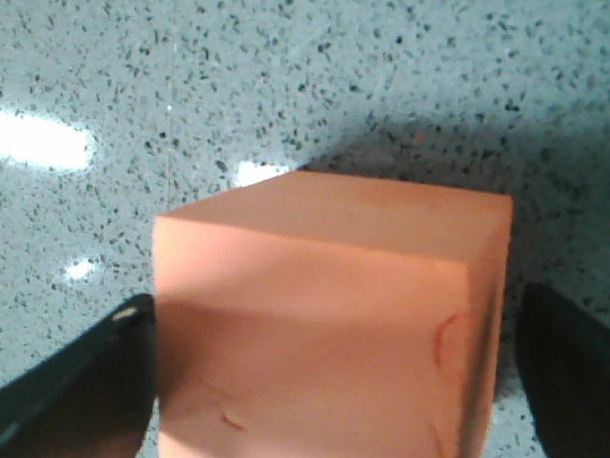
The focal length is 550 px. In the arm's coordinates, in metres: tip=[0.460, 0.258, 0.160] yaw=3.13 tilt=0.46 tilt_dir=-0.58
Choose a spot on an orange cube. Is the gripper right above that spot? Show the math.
Orange cube: at (329, 304)
Where the gripper would land: (350, 331)
Error right in the picture ≈ 0.007 m, ignoring height (the point only appears left of the landing spot because of the viewpoint)
Error up in the picture ≈ 0.015 m
Picture right, in the arm's axes = (cos(yaw), sin(yaw)) = (cos(3.13), sin(3.13)) = (-1.000, 0.012)
Picture up, in the arm's axes = (-sin(yaw), cos(yaw)) = (-0.012, -1.000)
Move = error right × picture right + error up × picture up = 0.007 × (-1.000, 0.012) + 0.015 × (-0.012, -1.000) = (-0.007, -0.015) m
Goal = tip + move = (0.460, 0.258) + (-0.007, -0.015) = (0.453, 0.243) m
Distance to move = √((-0.007)² + (-0.015)²) = 0.017 m
Lined up (within 0.02 m)? 0.017 < 0.02, so yes
